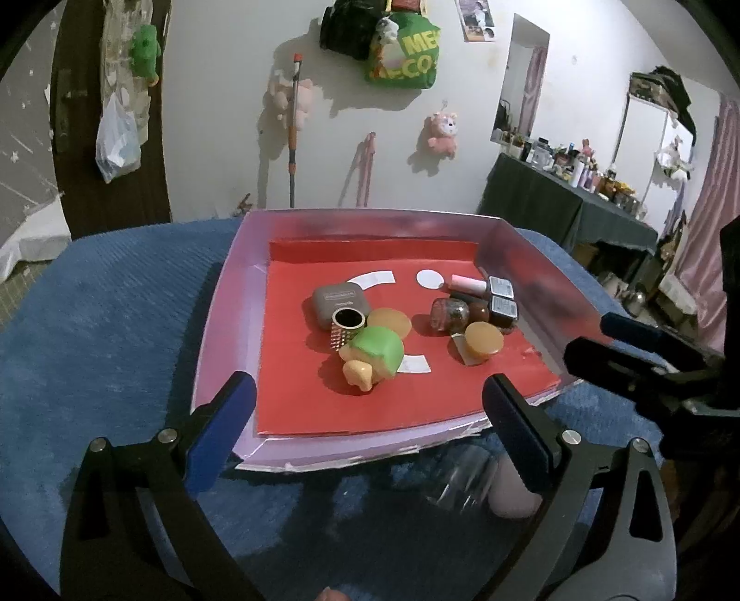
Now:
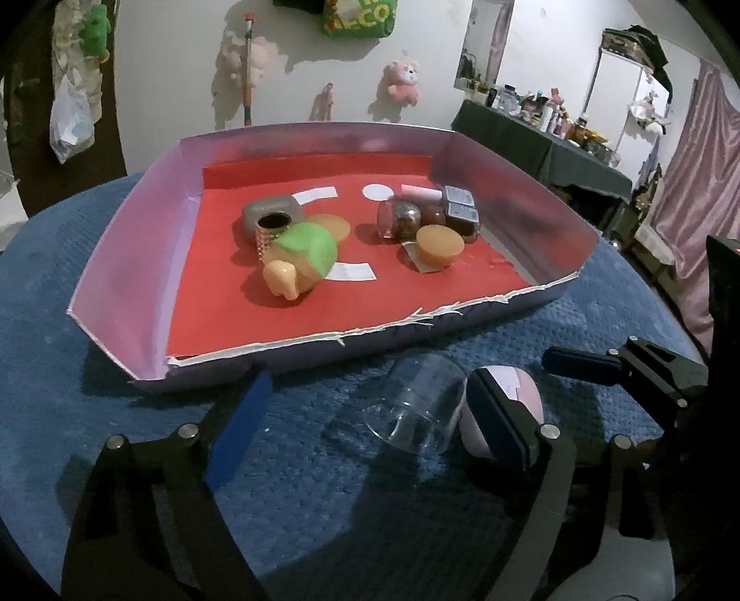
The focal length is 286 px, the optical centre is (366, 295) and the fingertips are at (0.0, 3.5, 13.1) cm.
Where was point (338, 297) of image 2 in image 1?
[401, 389]
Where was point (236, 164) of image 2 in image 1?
[302, 242]
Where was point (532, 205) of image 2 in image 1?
[560, 291]
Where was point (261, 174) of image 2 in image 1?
[325, 253]
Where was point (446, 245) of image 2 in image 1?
[490, 343]
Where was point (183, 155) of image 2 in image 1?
[252, 228]
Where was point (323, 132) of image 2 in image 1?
[381, 217]
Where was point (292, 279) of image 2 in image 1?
[368, 377]
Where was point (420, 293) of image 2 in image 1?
[466, 389]
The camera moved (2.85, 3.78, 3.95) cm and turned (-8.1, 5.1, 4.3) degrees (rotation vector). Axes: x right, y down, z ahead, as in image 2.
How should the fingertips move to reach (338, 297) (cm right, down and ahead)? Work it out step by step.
In image 1: (401, 389)
Lens distortion: too large to triangulate
Estimated depth ≈ 17.7 cm
Right of the camera = (x − centre x) × depth ÷ focal length = (338 − 366) × 17.7 ÷ 286 = -1.7 cm
Down from the camera = (y − centre y) × depth ÷ focal length = (297 − 295) × 17.7 ÷ 286 = 0.1 cm
From the fingertips = (right, down, depth) − fingertips = (-1.7, 0.1, 17.7) − (0.0, 3.5, 13.1) = (-1.7, -3.4, 4.6) cm
Between the fingers? no
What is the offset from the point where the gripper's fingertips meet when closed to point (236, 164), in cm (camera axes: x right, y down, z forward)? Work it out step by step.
In image 1: (302, 242)
Lens distortion: too large to triangulate
Estimated depth ≈ 24.0 cm
Right of the camera ≈ -12.9 cm
Down from the camera ≈ -12.9 cm
From the fingertips = (right, down, depth) − fingertips = (-12.9, -12.9, 24.0) − (0.0, 3.5, 13.1) = (-12.9, -16.4, 10.9) cm
Between the fingers? no
